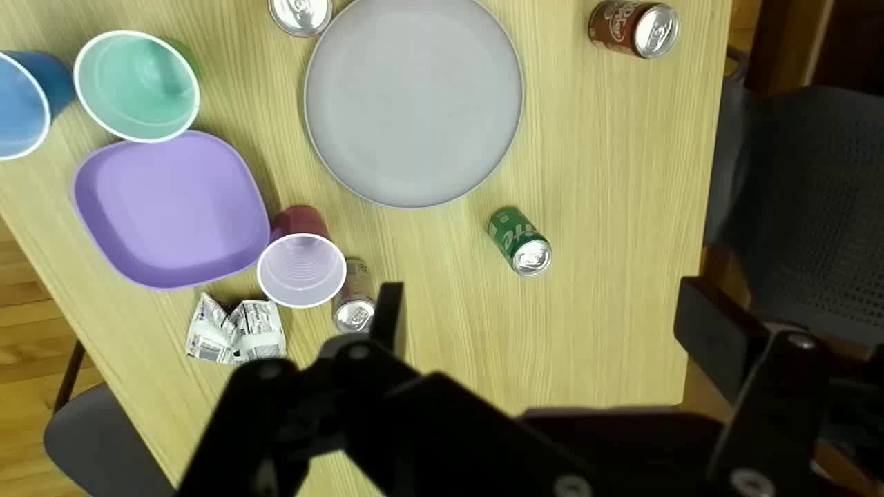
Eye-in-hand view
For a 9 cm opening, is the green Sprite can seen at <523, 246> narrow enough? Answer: yes
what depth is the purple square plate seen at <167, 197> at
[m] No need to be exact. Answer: The camera is 0.58 m from the purple square plate seen at <167, 197>.
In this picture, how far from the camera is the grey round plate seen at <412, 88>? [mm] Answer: Roughly 600 mm.
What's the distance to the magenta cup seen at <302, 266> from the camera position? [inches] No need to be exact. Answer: The camera is 24 in from the magenta cup seen at <302, 266>.
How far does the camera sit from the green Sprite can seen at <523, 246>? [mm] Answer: Somewhere near 623 mm.
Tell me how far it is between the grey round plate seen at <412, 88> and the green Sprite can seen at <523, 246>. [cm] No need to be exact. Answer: Roughly 23 cm.
